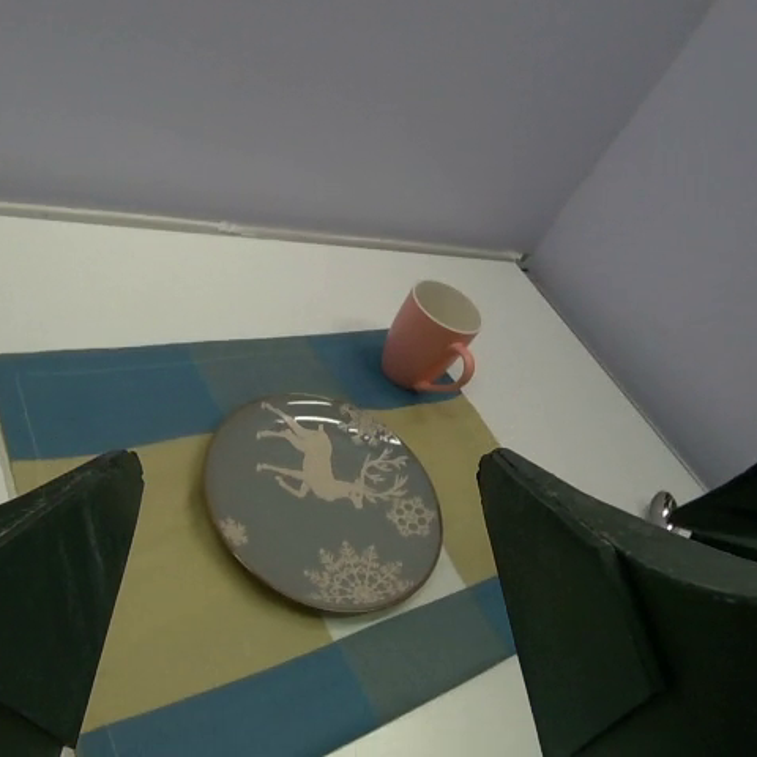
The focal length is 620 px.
Input: What is the forward (approach-axis) distance from the jaw tips to the plate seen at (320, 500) (centimeters)?
Output: approximately 17.2 cm
